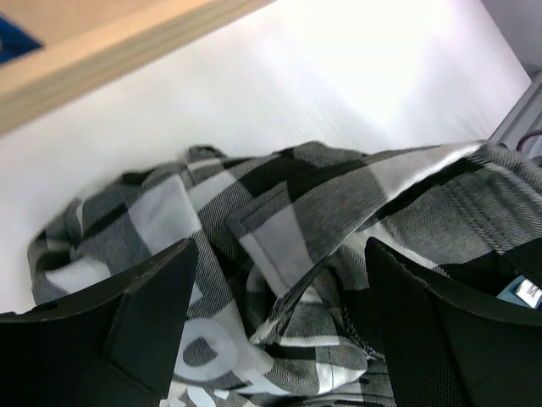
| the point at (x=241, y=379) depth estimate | 16 cm. |
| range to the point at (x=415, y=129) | 42 cm. |
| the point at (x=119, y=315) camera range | 8 cm. |
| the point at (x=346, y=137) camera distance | 37 cm. |
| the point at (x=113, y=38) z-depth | 24 cm. |
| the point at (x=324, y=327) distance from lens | 18 cm. |
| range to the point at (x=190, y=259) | 14 cm. |
